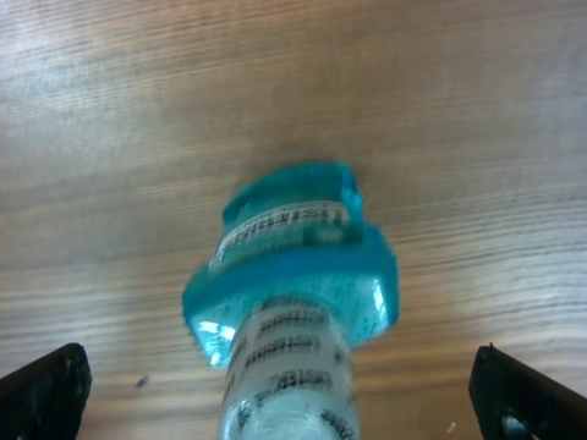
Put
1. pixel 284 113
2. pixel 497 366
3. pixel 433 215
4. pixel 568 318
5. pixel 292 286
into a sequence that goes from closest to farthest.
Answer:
pixel 497 366 < pixel 292 286 < pixel 284 113 < pixel 433 215 < pixel 568 318

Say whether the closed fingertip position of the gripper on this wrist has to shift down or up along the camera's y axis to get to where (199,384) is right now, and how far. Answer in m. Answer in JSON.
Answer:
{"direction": "down", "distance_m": 0.091}

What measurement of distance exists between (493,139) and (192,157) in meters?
0.179

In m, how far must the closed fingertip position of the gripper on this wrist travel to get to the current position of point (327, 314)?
0.031

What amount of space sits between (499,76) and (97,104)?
23.1 centimetres

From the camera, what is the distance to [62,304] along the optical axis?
0.278m

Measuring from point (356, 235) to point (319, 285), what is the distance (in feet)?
0.071

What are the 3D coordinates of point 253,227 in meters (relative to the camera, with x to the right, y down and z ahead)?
(-0.015, 0.003, 0.152)

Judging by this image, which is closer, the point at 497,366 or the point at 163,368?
the point at 497,366

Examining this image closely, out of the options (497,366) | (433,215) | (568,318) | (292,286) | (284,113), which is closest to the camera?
(497,366)

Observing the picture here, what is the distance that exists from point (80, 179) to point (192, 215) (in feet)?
0.244

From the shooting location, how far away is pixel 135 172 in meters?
0.244

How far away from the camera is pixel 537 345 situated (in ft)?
0.937

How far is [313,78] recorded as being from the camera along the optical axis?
224 mm

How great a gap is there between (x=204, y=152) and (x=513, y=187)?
0.620ft

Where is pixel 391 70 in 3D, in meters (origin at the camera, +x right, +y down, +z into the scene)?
(0.055, -0.084, 0.222)

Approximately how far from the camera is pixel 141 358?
0.293 m

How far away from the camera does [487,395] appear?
0.089 metres

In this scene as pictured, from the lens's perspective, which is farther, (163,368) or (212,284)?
(163,368)

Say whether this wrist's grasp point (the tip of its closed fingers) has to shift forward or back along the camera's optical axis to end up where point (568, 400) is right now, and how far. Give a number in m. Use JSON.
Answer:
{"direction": "back", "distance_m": 0.027}

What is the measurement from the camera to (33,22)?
0.705ft

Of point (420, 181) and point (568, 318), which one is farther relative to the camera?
point (568, 318)

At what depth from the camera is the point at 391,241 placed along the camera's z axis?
25.8 cm

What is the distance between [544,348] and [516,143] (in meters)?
0.154

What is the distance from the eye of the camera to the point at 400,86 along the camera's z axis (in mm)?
225

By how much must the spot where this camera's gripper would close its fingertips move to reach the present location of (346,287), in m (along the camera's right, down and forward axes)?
(0.020, -0.014, 0.028)

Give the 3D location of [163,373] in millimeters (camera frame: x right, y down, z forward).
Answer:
(-99, 117, 298)
